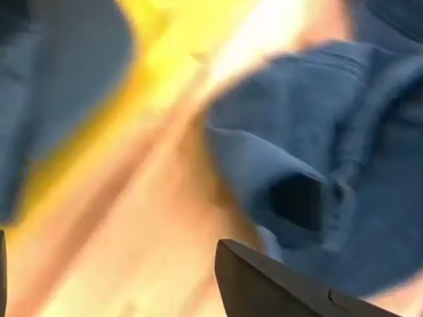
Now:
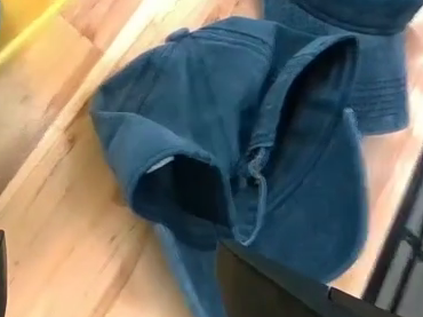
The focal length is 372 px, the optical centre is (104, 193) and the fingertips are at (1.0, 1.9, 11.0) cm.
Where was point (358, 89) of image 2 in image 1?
out of view
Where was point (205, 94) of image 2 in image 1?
[301, 112]
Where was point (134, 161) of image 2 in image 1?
[253, 175]
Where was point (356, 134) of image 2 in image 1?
out of view
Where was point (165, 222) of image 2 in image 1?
[267, 226]
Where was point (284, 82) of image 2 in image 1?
[378, 103]
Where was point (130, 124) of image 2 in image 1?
[245, 141]
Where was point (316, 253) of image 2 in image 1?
[393, 259]
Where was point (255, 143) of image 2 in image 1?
[342, 156]
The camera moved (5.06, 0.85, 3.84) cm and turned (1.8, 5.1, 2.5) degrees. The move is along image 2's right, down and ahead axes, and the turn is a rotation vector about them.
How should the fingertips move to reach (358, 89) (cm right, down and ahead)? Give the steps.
In image 1: out of view, so can't triangulate
Depth by eye ≈ 28.1 cm
Right of the camera ≈ 19.5 cm
Down from the camera ≈ -7.9 cm
From the fingertips = (right, down, depth) − fingertips = (19.5, -7.9, 28.1) − (1.0, 1.9, 11.0) = (18.5, -9.8, 17.1) cm
If I closed now, would that point be between the fingertips? no
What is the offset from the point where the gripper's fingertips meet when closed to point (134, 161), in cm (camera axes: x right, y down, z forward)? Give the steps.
In image 1: (253, 175)
Lens distortion: small
Corrected for the turn = (253, 175) rotated by (-1.8, -5.1, -2.5) degrees = (215, 182)
Parallax in x = 215 − 134 = 81 px
Pixels from centre = 215 − 104 = 111 px
Depth = (focal length × move right − pixels from centre × move ahead) ÷ parallax = (372 × 5.06 − 111 × 3.84) ÷ 81 = (1882.32 − 426.24) ÷ 81 = 1456.08 ÷ 81 = 18.0 cm
Right of the camera = (x − centre x) × depth ÷ focal length = (134 − 104) × 18.0 ÷ 372 = 1.5 cm
Down from the camera = (y − centre y) × depth ÷ focal length = (161 − 193) × 18.0 ÷ 372 = -1.5 cm
From the fingertips = (right, down, depth) − fingertips = (1.5, -1.5, 18.0) − (1.0, 1.9, 11.0) = (0.5, -3.4, 7.0) cm
If I closed now, would that point be between the fingertips? no
